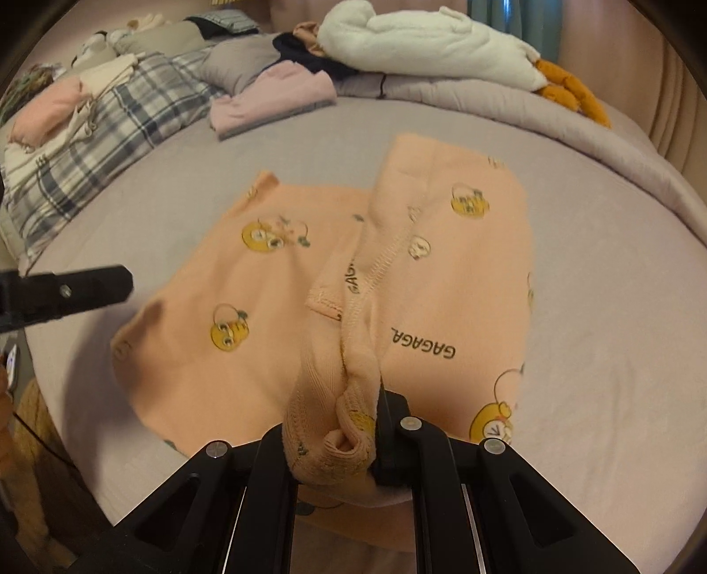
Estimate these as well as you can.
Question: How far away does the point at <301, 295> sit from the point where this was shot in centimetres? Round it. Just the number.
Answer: 16

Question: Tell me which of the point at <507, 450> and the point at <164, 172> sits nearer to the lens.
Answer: point at <507, 450>

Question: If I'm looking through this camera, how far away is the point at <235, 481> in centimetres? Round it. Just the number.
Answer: 6

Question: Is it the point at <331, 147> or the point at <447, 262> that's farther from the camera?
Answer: point at <331, 147>

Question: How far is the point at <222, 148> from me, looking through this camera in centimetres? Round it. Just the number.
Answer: 37

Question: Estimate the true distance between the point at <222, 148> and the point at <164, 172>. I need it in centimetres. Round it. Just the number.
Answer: 12

